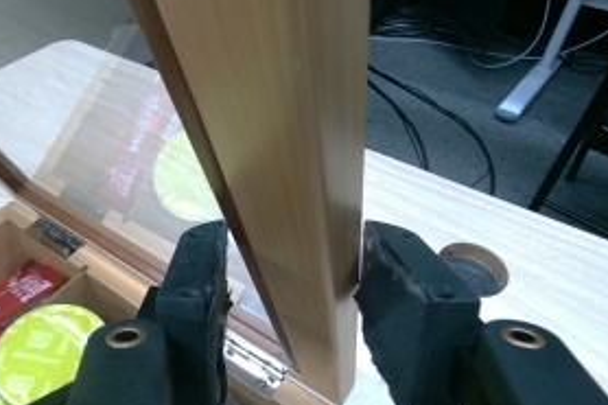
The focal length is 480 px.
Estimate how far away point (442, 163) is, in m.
1.38
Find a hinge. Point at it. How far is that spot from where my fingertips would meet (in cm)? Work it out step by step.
Where the fingertips would meet: pixel (290, 255), depth ≈ 11.2 cm
Hinge: pixel (259, 371), depth ≈ 21.6 cm
Ahead = object depth - fingertip depth = 21.6 - 11.2 = 10.4 cm
Right of the fingertips ≈ -0.6 cm
Down from the fingertips ≈ 5.9 cm
Total distance = sqrt(ahead^2 + right^2 + down^2) = sqrt(10.4^2 + (-0.6)^2 + 5.9^2) = 12.0 cm
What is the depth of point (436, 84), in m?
1.66
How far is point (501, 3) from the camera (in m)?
1.45
